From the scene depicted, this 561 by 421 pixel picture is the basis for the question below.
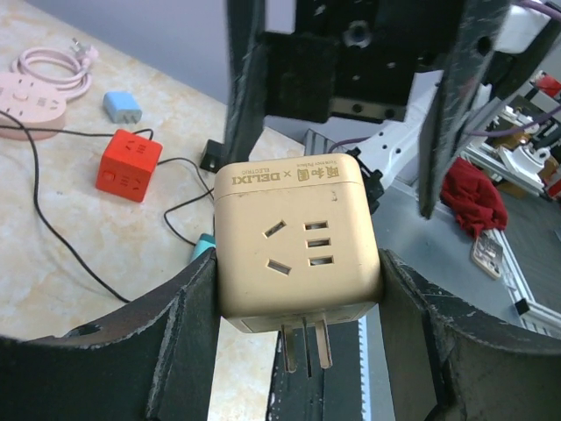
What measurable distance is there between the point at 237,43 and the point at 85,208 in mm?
362

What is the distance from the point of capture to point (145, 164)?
1.561ft

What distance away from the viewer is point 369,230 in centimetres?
13.3

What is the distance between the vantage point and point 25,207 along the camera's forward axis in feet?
1.418

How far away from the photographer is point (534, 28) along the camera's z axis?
1.399ft

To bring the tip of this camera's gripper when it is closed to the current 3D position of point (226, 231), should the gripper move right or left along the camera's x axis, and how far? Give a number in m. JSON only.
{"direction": "left", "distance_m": 0.027}

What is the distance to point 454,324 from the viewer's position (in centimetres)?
7.6

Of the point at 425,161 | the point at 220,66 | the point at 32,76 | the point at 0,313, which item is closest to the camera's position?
the point at 425,161

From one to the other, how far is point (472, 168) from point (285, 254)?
0.937 metres

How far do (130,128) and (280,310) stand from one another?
0.550 meters

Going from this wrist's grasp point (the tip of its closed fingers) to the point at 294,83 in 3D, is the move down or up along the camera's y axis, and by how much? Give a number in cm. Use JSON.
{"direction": "up", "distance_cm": 9.3}

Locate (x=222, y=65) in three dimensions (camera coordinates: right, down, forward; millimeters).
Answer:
(-119, -300, 789)

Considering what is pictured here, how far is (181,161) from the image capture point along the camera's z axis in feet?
1.961

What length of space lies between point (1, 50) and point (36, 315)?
17.43 inches

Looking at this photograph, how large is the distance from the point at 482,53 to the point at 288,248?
0.128m

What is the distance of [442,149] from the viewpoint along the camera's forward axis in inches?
6.41

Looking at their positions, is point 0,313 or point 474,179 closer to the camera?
point 0,313

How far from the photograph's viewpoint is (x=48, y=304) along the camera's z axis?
0.375 meters

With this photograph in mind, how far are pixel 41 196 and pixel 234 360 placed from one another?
290 millimetres

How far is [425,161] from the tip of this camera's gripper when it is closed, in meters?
0.072

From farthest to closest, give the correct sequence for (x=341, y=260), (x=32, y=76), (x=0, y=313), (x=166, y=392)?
(x=32, y=76)
(x=0, y=313)
(x=341, y=260)
(x=166, y=392)

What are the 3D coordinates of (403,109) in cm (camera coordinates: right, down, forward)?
(7.4, -6.1, 22.3)

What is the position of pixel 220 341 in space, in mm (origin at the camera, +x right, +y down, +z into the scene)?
(-67, 147, 428)

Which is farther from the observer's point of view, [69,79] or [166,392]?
[69,79]

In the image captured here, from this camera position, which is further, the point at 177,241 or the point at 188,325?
the point at 177,241

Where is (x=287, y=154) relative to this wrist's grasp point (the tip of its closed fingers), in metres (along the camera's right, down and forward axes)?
(0.007, -0.130, 0.606)

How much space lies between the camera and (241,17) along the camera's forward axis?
0.601ft
